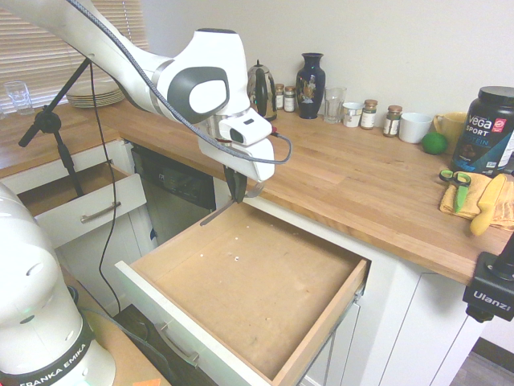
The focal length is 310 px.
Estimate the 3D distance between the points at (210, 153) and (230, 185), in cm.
8.2
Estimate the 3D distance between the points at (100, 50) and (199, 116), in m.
0.166
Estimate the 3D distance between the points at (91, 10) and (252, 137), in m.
0.285
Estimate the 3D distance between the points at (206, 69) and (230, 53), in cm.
5.9
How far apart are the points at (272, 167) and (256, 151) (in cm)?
5.4
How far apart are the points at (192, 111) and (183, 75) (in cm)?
5.0
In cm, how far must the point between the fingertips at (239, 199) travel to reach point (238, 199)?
1.7
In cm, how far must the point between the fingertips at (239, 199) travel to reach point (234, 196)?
1.8
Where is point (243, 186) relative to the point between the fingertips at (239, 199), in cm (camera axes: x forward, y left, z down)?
-2.9, -1.0, -2.9
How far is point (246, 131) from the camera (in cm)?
54.4
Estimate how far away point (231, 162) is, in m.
0.630
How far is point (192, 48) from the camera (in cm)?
48.0
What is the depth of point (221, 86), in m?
0.487
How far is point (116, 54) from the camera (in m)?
0.475
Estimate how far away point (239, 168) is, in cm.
62.0
